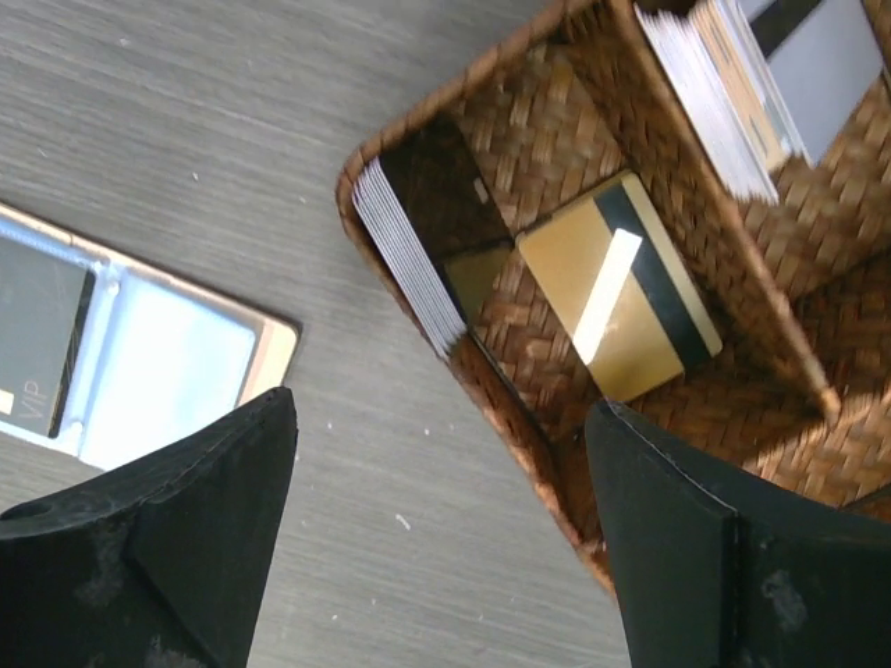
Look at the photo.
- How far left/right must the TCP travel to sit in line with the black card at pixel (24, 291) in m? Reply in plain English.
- Roughly 0.177 m to the left.
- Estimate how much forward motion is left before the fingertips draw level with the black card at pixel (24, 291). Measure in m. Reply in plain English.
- Looks like 0.091 m.
